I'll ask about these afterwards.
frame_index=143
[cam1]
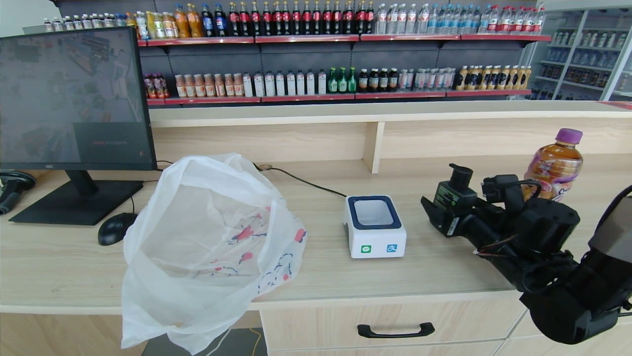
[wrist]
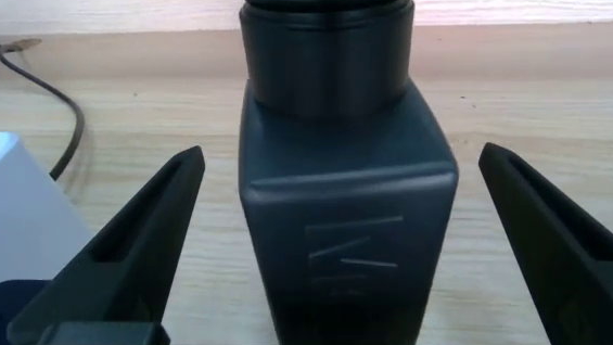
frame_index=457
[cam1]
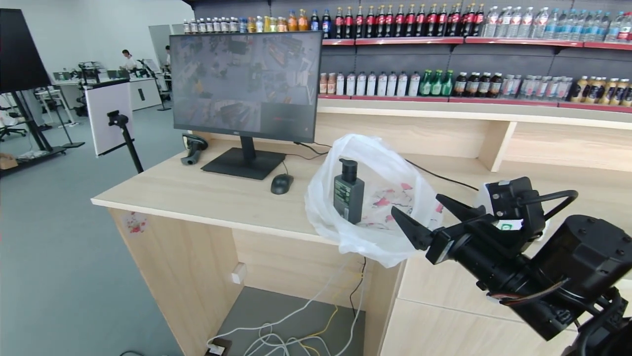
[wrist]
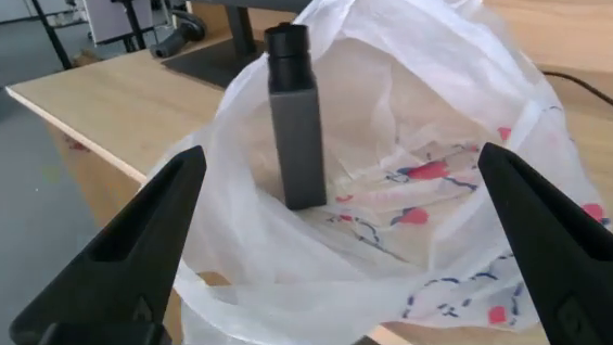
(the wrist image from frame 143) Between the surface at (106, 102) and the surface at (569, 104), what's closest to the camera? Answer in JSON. {"answer": "surface at (569, 104)"}
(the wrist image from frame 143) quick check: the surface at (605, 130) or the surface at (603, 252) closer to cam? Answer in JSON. {"answer": "surface at (603, 252)"}
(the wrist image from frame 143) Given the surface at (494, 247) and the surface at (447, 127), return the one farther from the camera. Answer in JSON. {"answer": "surface at (447, 127)"}
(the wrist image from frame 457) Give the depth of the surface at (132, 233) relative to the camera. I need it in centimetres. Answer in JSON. {"answer_cm": 8.7}
